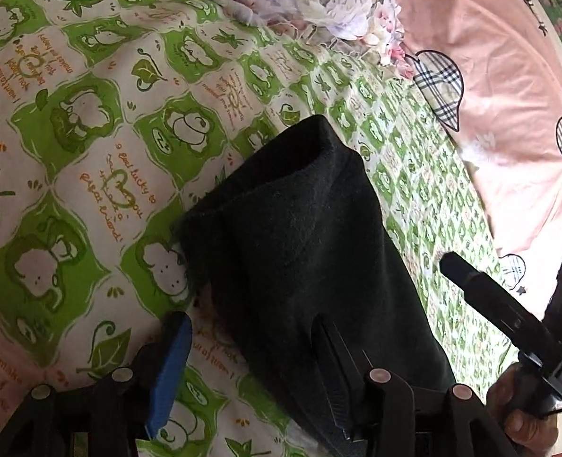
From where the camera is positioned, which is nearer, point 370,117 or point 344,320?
point 344,320

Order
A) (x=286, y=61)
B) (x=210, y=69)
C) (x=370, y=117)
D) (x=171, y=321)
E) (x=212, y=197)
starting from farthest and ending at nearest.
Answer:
1. (x=370, y=117)
2. (x=286, y=61)
3. (x=210, y=69)
4. (x=212, y=197)
5. (x=171, y=321)

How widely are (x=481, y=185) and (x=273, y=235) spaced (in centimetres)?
64.6

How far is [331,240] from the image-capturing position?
0.480ft

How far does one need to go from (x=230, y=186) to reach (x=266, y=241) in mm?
41

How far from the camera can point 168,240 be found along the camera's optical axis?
0.378 feet

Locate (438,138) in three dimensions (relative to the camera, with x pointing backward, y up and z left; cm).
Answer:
(-50.7, 18.2, -32.1)

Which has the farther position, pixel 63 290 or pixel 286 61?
pixel 286 61

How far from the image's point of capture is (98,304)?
86mm

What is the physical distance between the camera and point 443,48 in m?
0.440

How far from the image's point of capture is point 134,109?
11.5 centimetres

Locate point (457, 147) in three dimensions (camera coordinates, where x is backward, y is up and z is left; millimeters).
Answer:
(-534, 179, -387)

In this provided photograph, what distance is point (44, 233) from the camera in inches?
3.03

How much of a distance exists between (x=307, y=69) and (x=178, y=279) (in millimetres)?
231

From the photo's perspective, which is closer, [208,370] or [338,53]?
[208,370]

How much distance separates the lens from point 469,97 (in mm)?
471

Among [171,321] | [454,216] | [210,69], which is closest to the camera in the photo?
[171,321]

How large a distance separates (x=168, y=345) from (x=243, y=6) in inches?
10.30

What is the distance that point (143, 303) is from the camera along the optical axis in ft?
0.326

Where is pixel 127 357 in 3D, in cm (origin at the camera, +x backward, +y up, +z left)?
(-8.8, -4.7, 5.5)

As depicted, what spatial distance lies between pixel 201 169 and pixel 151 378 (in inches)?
3.85

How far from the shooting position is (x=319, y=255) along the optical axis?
0.452 ft

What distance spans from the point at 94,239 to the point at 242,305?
0.063 meters
